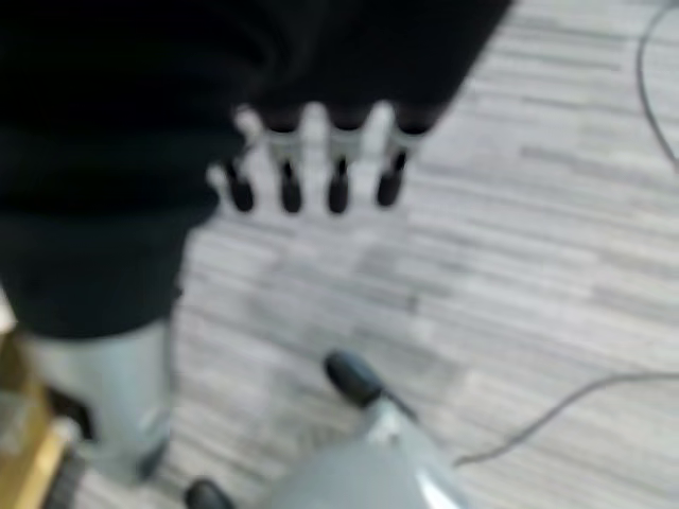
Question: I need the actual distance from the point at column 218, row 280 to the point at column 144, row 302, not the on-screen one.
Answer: 0.659 m.

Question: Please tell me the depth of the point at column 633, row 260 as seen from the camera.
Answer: 0.581 m.

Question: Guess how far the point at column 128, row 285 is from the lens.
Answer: 0.098 m.

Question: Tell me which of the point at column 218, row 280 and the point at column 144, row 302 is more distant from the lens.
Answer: The point at column 218, row 280.

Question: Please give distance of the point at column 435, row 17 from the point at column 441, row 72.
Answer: 0.019 m.

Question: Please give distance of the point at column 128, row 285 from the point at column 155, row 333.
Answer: 0.028 m.

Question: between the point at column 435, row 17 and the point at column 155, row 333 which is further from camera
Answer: The point at column 155, row 333.

